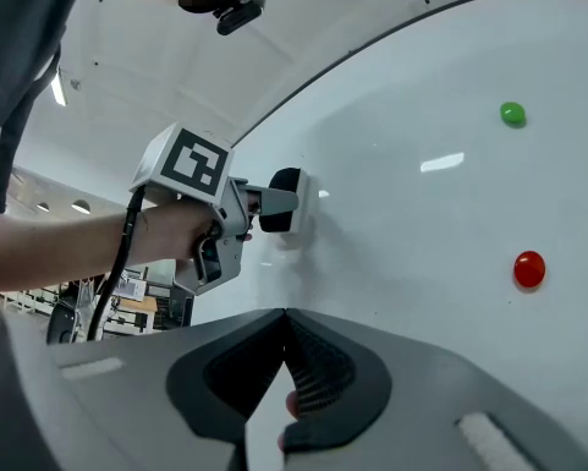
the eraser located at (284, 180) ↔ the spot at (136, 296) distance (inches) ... 133
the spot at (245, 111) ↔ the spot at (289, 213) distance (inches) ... 122
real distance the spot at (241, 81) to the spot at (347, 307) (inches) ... 118
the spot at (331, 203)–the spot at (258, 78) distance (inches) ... 109
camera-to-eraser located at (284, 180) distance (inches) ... 11
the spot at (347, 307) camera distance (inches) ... 8
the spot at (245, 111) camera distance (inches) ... 100
